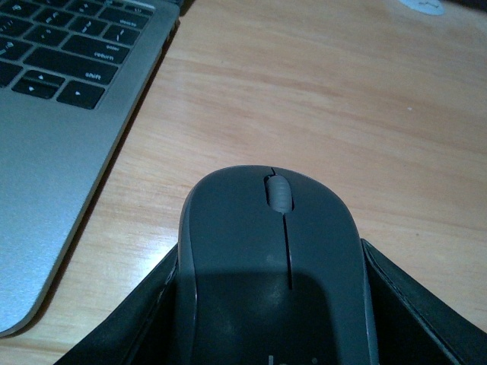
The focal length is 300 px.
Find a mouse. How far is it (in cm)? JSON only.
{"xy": [272, 290], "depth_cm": 7.3}
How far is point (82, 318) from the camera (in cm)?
9.8
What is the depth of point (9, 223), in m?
0.101
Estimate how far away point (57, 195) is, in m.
0.111
